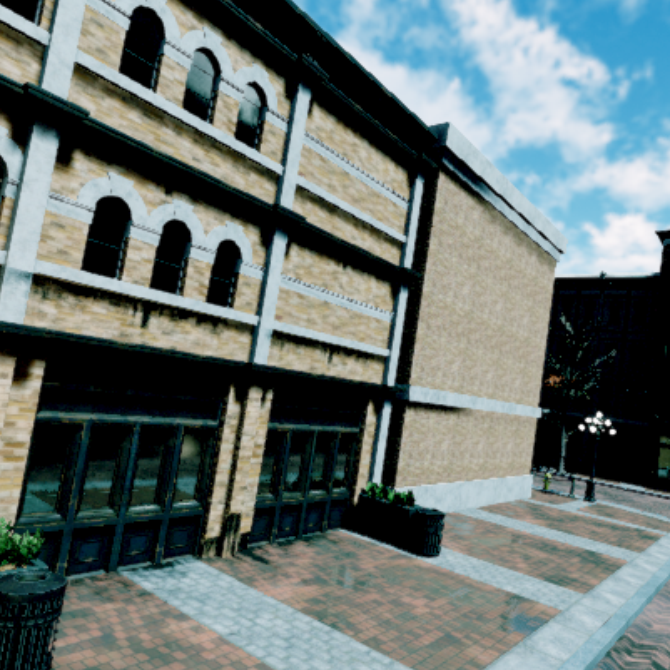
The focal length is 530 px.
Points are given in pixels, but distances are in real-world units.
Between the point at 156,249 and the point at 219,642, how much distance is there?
5.63 meters

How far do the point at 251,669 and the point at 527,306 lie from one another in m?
16.0

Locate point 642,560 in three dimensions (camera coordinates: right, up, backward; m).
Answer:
(7.68, -5.61, -12.26)

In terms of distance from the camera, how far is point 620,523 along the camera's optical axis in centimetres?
1667

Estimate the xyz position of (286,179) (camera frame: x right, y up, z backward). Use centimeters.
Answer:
(-81, 284, -1011)

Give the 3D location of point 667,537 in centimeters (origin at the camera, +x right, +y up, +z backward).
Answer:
(1047, -634, -1540)

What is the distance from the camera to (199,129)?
29.1ft

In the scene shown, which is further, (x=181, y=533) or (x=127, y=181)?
(x=181, y=533)

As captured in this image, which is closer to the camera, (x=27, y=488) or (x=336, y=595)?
(x=27, y=488)

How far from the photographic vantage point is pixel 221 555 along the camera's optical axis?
945 centimetres

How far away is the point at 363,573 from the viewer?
30.6 ft

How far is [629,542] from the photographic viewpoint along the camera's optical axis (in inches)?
560

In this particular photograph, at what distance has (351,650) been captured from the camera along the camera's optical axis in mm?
6475

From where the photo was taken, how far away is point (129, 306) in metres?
8.26

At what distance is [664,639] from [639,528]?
9.63 m

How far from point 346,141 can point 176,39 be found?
12.8ft

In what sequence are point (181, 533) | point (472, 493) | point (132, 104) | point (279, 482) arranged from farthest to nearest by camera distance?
point (472, 493)
point (279, 482)
point (181, 533)
point (132, 104)

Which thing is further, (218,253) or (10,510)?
(218,253)

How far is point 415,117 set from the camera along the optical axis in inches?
493

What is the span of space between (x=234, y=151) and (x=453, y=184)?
290 inches

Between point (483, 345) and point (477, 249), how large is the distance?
3009mm

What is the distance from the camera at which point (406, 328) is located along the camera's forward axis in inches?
553

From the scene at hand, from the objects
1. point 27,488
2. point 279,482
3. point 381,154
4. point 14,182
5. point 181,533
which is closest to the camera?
point 14,182
